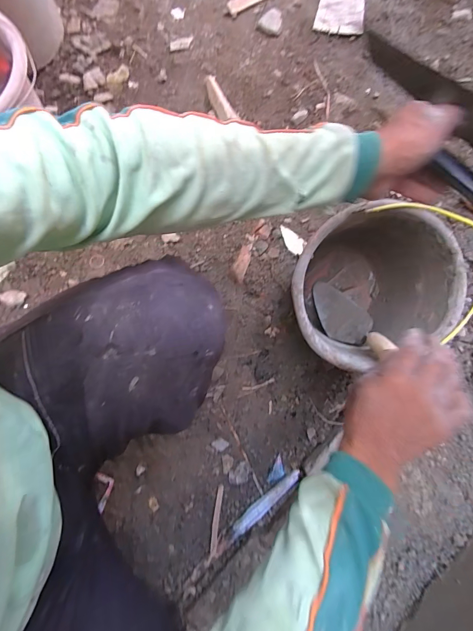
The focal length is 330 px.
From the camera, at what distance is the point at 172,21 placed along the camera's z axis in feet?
2.720

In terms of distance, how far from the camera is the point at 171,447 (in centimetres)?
67.1

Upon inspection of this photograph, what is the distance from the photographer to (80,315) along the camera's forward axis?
30.5 centimetres

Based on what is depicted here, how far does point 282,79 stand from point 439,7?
1.844 feet

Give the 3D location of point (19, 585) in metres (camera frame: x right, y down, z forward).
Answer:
(-0.176, 0.217, 0.278)

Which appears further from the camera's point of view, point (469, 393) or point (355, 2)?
point (355, 2)

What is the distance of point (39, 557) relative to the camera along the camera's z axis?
11.64 inches

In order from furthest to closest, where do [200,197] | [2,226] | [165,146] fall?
[200,197] > [165,146] > [2,226]

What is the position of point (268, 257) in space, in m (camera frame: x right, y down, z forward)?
(0.072, -0.135, 0.739)

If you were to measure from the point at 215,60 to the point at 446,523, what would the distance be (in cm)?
113.9

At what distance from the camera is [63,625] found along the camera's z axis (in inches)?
13.10

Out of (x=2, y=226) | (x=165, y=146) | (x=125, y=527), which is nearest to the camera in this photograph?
(x=2, y=226)

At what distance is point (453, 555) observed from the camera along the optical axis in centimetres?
61.5

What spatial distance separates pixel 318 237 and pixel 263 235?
0.246m

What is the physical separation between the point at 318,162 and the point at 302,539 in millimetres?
326

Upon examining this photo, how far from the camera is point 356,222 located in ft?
1.868

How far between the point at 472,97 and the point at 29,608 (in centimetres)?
60.9

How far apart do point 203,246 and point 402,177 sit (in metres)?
0.453

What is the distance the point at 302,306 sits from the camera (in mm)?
521

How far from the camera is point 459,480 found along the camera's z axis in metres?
0.644

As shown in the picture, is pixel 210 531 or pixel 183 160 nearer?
pixel 183 160

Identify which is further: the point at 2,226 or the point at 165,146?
the point at 165,146

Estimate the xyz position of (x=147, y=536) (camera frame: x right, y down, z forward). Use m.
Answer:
(-0.166, 0.408, 0.637)
